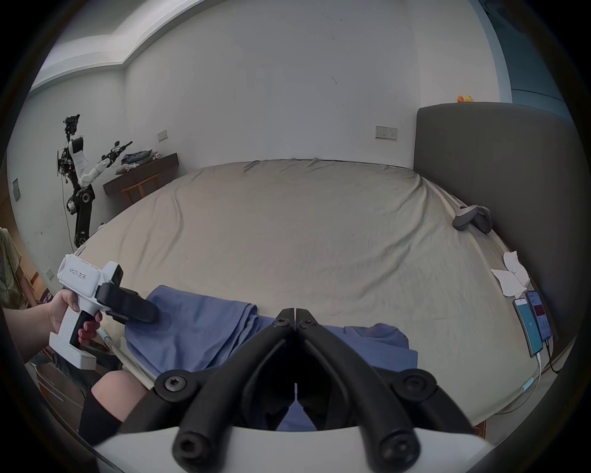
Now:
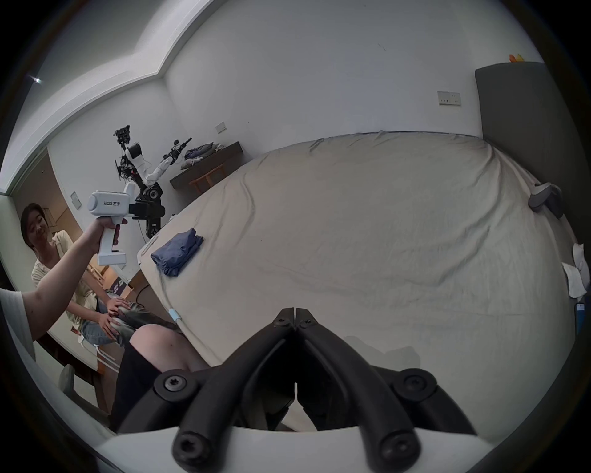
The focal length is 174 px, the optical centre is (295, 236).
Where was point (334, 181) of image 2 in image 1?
[262, 203]
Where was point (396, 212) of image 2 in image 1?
[318, 234]
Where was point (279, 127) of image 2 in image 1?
[218, 144]
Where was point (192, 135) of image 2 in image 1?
[133, 138]
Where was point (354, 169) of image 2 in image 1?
[283, 192]
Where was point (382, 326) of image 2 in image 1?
hidden
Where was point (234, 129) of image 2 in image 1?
[174, 139]
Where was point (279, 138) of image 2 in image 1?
[217, 155]
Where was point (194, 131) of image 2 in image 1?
[137, 135]
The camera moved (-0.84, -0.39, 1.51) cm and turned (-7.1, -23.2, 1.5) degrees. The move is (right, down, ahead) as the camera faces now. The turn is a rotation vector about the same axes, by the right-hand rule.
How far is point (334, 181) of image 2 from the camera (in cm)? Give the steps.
In image 1: (262, 203)
Lens distortion: small
Without the rotation = (262, 203) rotated by (7.1, 23.2, -1.5) degrees = (332, 179)
Shift in x = 332 - 334 = -2 px, too small to triangulate
Depth ≈ 59.5 cm
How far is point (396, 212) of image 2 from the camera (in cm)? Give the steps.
In image 1: (318, 234)
Lens distortion: too large to triangulate
Depth ≈ 36.3 cm
